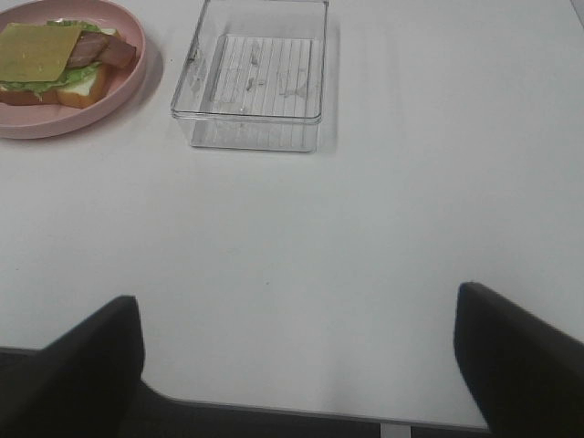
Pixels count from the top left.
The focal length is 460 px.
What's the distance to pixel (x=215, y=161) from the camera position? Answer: approximately 41.8 cm
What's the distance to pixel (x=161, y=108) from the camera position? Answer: approximately 45.7 cm
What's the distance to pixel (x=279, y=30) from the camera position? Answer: approximately 51.9 cm
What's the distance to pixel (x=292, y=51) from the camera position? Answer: approximately 50.3 cm
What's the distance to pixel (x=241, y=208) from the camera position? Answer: approximately 38.8 cm
